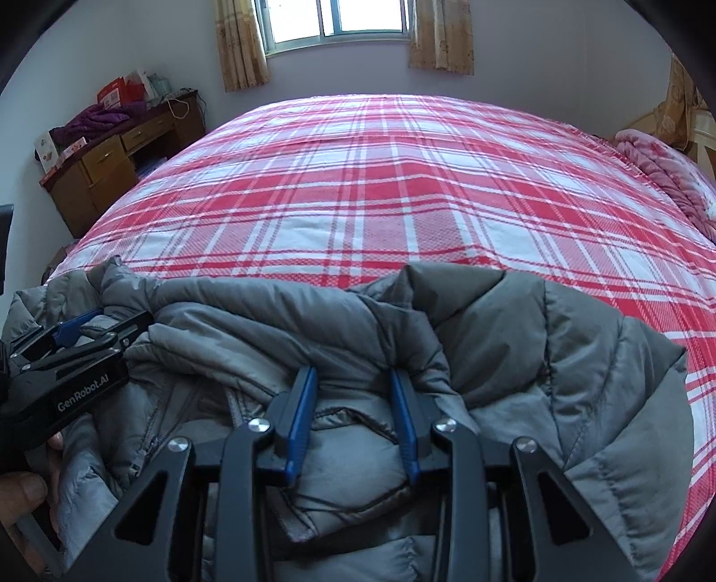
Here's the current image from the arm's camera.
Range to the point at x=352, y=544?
0.073m
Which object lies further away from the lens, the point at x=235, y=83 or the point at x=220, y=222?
The point at x=235, y=83
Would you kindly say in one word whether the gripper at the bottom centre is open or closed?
Open
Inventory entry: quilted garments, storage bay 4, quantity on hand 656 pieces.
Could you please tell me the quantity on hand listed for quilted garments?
656 pieces
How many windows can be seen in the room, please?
One window
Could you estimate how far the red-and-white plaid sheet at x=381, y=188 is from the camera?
0.235m
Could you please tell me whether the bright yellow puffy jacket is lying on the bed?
The puffy jacket on the bed is actually grey, not yellow.
